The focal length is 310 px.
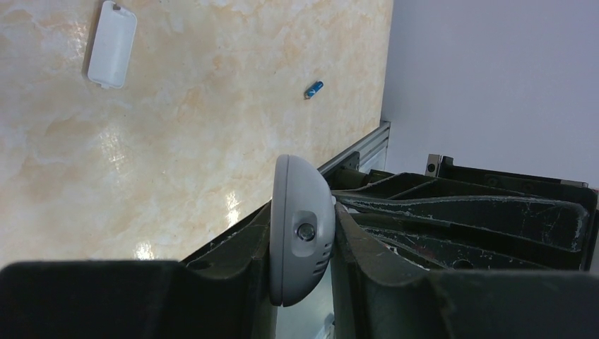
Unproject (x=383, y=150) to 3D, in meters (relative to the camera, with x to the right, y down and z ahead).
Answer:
(0.222, -0.055, 0.863)

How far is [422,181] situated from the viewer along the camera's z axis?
0.203 metres

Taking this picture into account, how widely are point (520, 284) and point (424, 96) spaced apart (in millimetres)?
815

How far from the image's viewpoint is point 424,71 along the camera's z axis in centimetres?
75.1

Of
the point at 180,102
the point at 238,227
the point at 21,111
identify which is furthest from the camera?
the point at 238,227

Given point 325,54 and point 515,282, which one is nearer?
point 515,282

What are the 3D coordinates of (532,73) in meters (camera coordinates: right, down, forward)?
(0.478, -0.202, 0.631)

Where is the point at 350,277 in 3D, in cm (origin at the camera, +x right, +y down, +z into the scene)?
(1.1, 2.7, 7.5)

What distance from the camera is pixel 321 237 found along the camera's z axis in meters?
0.087

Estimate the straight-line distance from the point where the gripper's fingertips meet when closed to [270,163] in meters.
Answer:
0.299

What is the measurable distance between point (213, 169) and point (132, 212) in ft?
0.325

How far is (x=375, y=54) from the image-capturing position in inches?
25.94

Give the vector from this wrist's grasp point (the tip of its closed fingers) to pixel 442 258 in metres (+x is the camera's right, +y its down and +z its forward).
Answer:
(0.073, 0.028, 0.011)

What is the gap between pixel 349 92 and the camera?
0.599 meters

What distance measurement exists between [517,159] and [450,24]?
1.140 feet

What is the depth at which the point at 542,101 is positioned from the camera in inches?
25.18

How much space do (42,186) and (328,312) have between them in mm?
766

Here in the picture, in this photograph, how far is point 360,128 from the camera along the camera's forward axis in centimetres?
69.4

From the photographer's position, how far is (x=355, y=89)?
62.1 cm

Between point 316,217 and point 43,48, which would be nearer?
point 316,217

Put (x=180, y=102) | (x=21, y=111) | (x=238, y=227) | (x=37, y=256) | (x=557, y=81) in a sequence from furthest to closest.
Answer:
1. (x=557, y=81)
2. (x=238, y=227)
3. (x=180, y=102)
4. (x=37, y=256)
5. (x=21, y=111)

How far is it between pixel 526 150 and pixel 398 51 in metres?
0.377

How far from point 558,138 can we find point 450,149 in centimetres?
21.8

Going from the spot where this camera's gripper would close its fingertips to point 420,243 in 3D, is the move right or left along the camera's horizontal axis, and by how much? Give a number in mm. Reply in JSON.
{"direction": "right", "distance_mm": 62}

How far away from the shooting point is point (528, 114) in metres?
0.661

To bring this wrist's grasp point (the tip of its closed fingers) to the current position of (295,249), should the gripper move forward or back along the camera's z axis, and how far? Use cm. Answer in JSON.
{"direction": "back", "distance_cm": 6.3}

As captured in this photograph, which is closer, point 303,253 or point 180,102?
point 303,253
